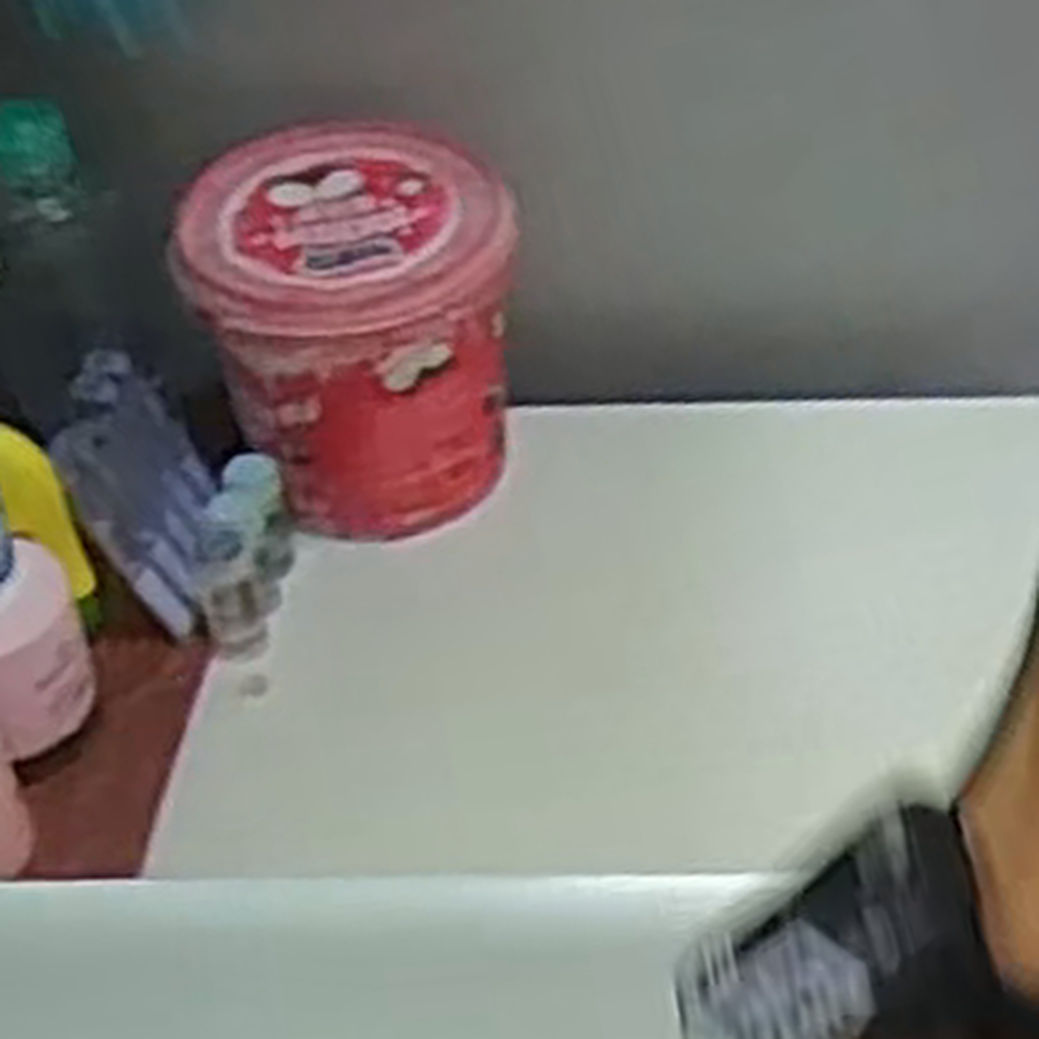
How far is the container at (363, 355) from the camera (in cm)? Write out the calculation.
Edges: (347, 123), (347, 540)
Physical span ≈ 17.6 cm
Span in pixels = 540 - 123 = 417 px
Focal length ≈ 1920 px
Depth = focal length × physical span / span in pixels = 1920 × 17.6 / 417 = 81.0 cm
